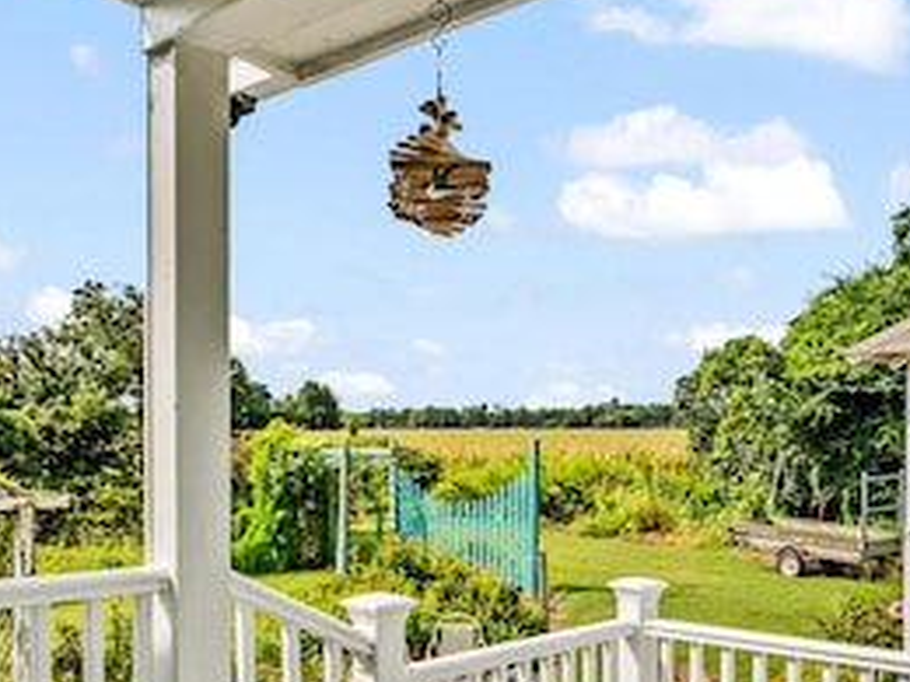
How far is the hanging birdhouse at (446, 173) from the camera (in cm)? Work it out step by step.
Endpoints: (439, 89), (439, 237)
Actual size ≈ 33.7 cm
Size in the image = 237 − 89 = 148 px
Focal length ≈ 960 px
Depth = focal length × actual size / size in the image = 960 × 33.7 / 148 = 218.6 cm
